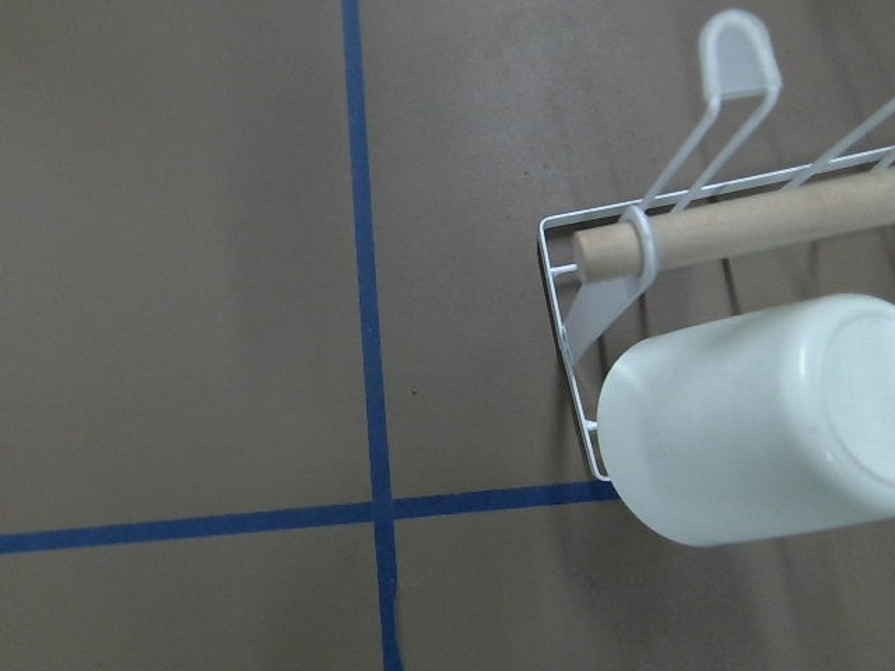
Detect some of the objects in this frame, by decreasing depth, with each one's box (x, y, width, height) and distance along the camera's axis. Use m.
- white wire rack: [538, 10, 357, 471], 0.180 m
- white mug: [597, 295, 298, 250], 0.159 m

